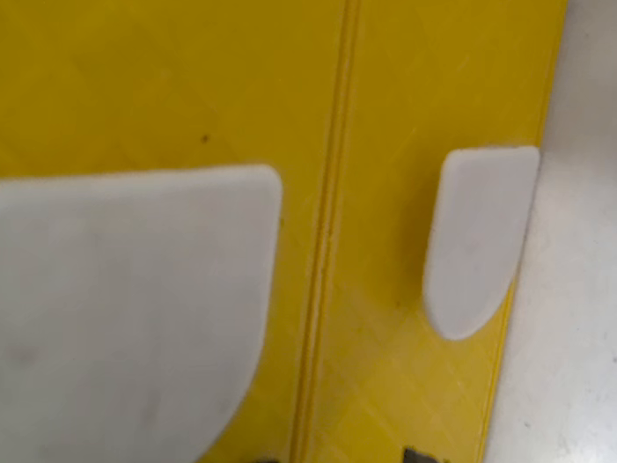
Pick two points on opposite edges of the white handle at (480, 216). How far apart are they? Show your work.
Actual size ≈ 4.0 cm
Edge pixels: (458, 340), (494, 146)
Size in pixels = √((494 − 458)² + (340 − 146)²) = 197 px
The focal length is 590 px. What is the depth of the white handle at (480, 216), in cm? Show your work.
Depth = focal length × actual size ÷ size in pixels = 590 × 4.0 ÷ 197 = 12.0 cm
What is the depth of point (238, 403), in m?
0.087
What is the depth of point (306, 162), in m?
0.093
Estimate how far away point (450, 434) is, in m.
0.145
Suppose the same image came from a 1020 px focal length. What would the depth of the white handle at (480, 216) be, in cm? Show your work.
Depth = focal length × actual size ÷ size in pixels = 1020 × 4.0 ÷ 197 = 20.7 cm
